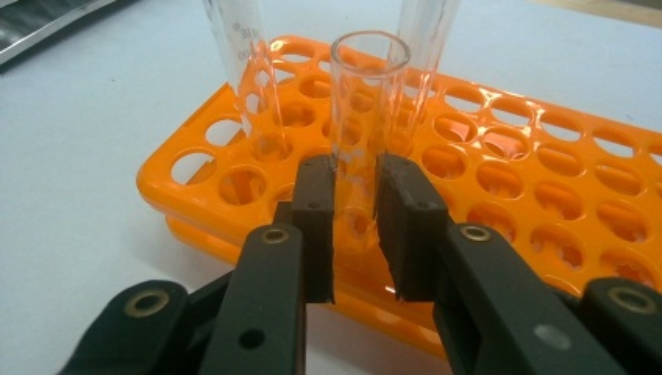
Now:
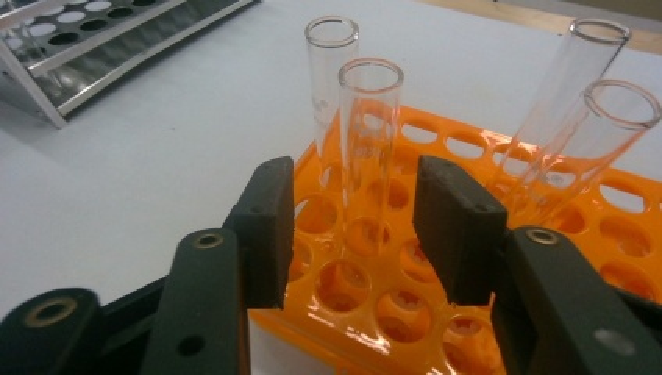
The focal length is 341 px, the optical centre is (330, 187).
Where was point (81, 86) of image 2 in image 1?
[15, 38]
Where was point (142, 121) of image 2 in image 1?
[82, 73]
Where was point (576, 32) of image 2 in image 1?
out of view
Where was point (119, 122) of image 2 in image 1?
[57, 75]
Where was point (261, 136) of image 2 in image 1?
[200, 86]
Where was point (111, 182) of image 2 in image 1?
[48, 128]
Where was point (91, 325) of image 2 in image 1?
on the gripper
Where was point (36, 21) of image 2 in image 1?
out of view
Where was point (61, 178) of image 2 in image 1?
out of view
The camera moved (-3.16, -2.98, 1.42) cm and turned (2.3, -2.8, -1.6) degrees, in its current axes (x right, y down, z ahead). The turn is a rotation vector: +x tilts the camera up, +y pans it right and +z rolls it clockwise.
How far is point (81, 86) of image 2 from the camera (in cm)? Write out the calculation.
In image 1: (15, 38)
Lens distortion: small
Without the rotation = (15, 38) rotated by (-2.3, 2.8, 1.6) degrees = (53, 52)
Shift in y = 52 − 86 = -34 px
Pixels from centre = 52 − 187 = -135 px
Depth = (focal length × move down − pixels from centre × move ahead) / shift = (341 × (-2.98) − (-135) × 1.42) / (-34) = (-1016.18 − (-191.7)) / (-34) = -824.48 / (-34) = 24.2 cm
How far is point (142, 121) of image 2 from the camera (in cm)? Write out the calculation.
In image 1: (82, 73)
Lens distortion: small
Without the rotation = (82, 73) rotated by (-2.3, 2.8, 1.6) degrees = (112, 85)
Shift in y = 85 − 121 = -36 px
Pixels from centre = 85 − 187 = -102 px
Depth = (focal length × move down − pixels from centre × move ahead) / shift = (341 × (-2.98) − (-102) × 1.42) / (-36) = (-1016.18 − (-144.84)) / (-36) = -871.34 / (-36) = 24.2 cm
